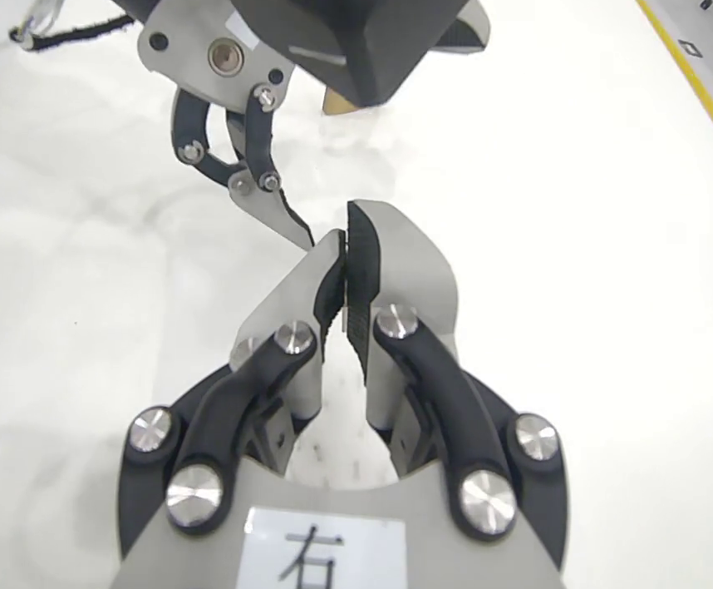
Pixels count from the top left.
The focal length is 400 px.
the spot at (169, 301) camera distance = 0.201 meters
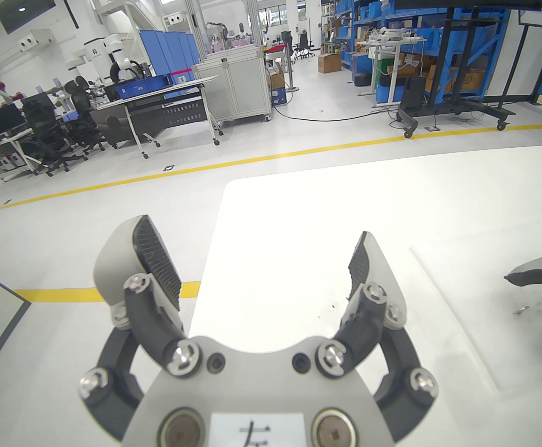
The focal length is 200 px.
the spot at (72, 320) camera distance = 1.185 meters
